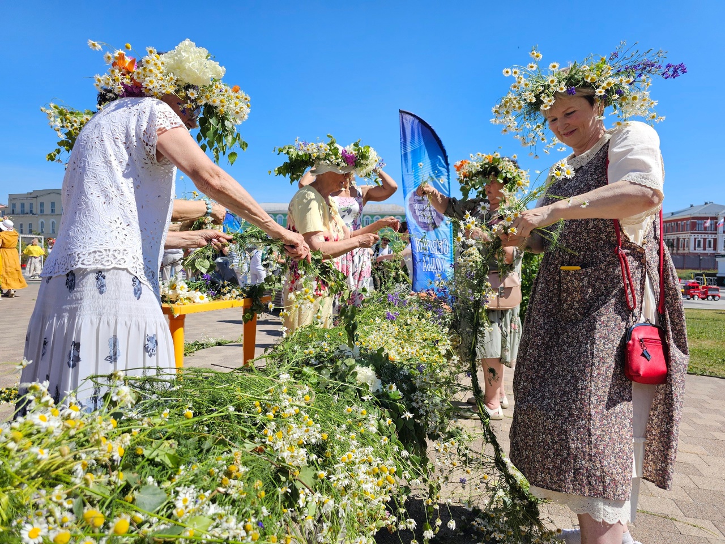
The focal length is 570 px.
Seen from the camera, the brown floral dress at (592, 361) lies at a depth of 1.8 m.
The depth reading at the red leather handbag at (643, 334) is 1.8 m.
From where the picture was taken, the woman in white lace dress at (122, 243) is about 1.7 m away.
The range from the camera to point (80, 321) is 1.7 m.
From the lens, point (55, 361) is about 1.7 m away.
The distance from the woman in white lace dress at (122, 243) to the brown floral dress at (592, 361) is 1.5 m.
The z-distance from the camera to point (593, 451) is 1.8 m.
